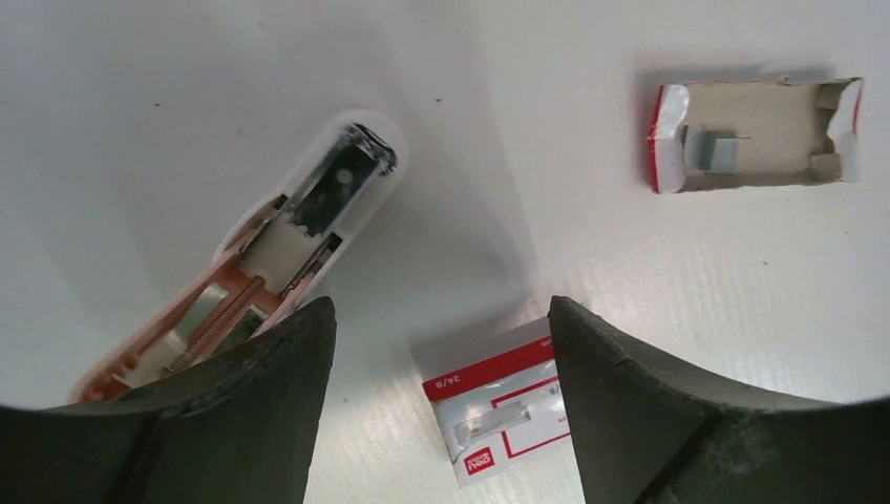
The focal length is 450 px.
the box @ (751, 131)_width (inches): 1.5
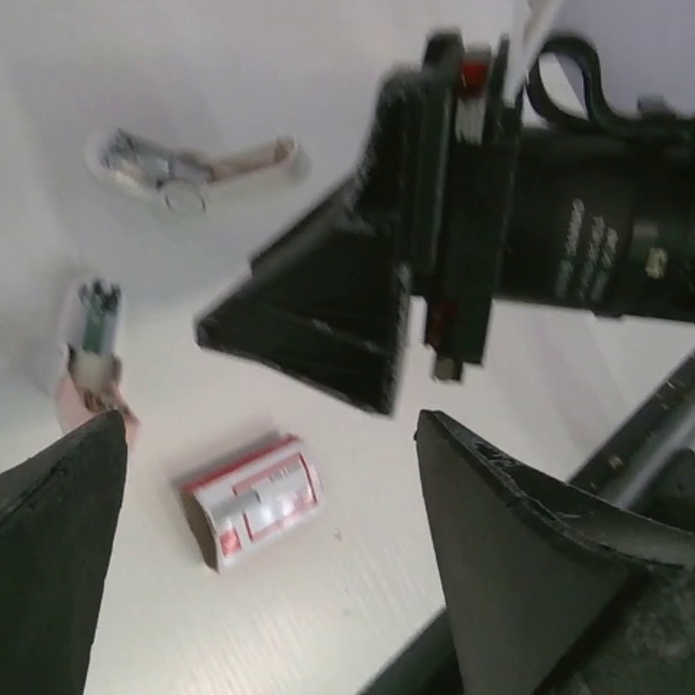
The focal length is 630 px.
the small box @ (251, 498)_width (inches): 1.7
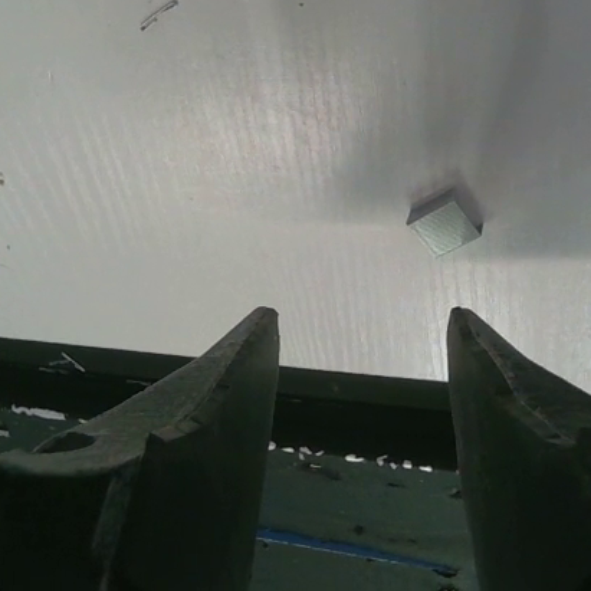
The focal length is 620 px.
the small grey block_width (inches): 0.6
